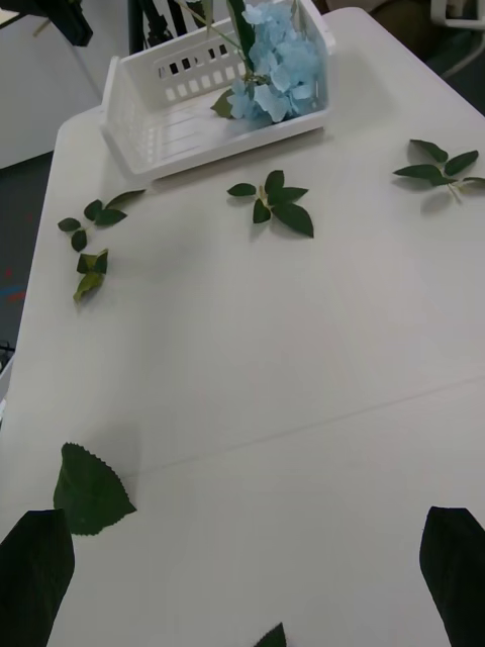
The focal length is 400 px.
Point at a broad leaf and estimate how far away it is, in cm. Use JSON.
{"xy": [90, 495], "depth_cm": 38.5}
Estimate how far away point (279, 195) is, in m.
0.572
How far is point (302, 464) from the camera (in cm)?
36.7
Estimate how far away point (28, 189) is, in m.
2.472
